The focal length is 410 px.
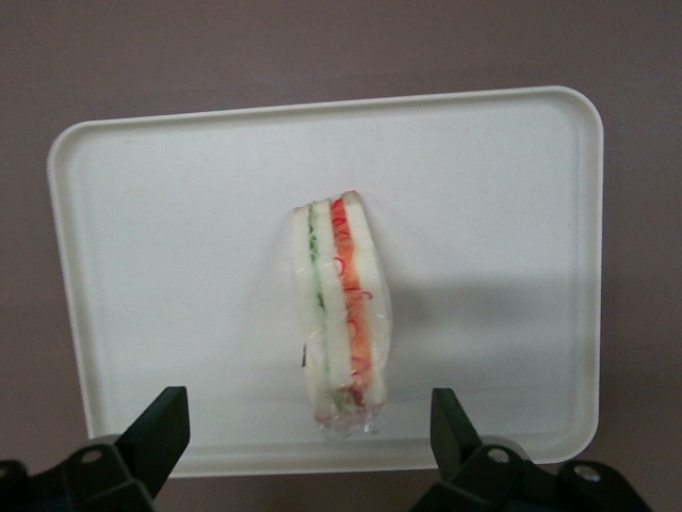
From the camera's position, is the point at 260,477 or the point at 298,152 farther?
the point at 260,477

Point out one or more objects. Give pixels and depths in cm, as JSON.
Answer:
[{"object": "tray", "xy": [160, 213], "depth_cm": 29.8}]

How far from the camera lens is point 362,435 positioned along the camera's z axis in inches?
12.40

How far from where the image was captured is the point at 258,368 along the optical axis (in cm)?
31.1

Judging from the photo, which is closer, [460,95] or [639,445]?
[460,95]

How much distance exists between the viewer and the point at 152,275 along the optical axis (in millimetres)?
304

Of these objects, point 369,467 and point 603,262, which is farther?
point 369,467

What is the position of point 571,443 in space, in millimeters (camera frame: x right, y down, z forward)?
(170, 135, 306)

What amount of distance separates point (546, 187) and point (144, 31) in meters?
0.299

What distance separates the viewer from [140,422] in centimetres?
12.2

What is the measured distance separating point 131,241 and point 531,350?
0.993 feet

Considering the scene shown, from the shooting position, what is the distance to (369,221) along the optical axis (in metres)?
0.293

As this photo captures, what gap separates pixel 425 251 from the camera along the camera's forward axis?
0.295 m

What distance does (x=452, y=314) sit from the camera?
30.0 cm

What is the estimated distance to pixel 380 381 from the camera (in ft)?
0.682

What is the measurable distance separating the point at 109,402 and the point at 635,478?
405 millimetres

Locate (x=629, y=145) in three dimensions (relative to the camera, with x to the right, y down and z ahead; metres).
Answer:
(0.195, -0.079, 0.281)

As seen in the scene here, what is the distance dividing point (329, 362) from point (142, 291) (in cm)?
17.1
